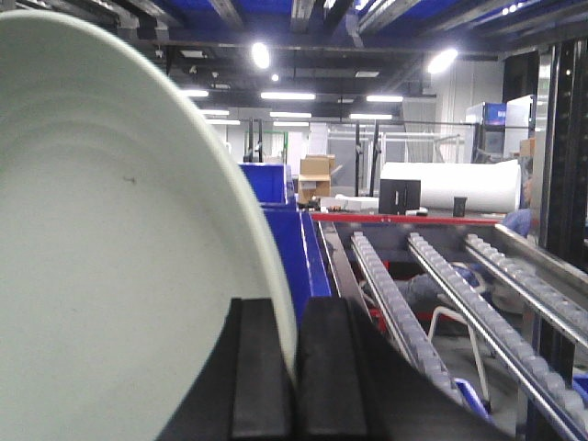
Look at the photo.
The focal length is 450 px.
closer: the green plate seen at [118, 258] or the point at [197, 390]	point at [197, 390]
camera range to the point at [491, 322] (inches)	29.7
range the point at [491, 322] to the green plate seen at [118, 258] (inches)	28.2
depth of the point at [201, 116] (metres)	0.117
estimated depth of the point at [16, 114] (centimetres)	17.7
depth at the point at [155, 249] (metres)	0.175
